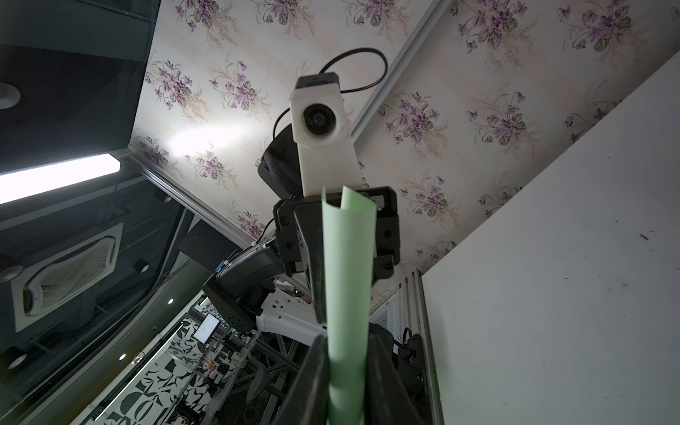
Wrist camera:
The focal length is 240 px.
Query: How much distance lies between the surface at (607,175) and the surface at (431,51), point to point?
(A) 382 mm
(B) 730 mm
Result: A
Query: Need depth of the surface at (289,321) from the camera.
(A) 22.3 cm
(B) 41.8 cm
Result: B
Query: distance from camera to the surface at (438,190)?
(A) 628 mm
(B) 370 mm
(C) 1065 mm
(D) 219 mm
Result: A
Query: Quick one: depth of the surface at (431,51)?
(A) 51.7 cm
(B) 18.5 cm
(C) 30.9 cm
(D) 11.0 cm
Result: A
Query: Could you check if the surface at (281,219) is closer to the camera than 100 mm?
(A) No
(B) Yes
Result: A
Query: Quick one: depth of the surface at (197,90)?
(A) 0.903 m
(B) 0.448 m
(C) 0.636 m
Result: C
